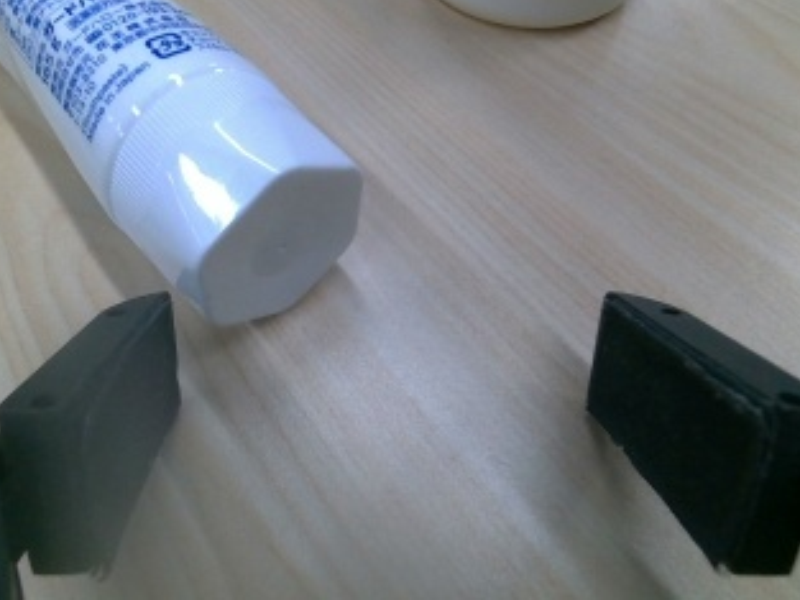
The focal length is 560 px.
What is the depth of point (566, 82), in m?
0.147
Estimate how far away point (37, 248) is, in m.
0.122
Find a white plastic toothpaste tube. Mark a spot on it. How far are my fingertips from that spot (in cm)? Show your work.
Where the fingertips would meet: at (380, 325), depth: about 11.2 cm
White plastic toothpaste tube: at (226, 185), depth: about 8.1 cm
Ahead = object depth - fingertip depth = 8.1 - 11.2 = -3.1 cm
Right of the fingertips: about -2.5 cm
Down from the fingertips: about -2.2 cm
Straight-line distance = sqrt(ahead^2 + right^2 + down^2) = sqrt((-3.1)^2 + (-2.5)^2 + (-2.2)^2) = 4.5 cm
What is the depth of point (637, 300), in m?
0.083
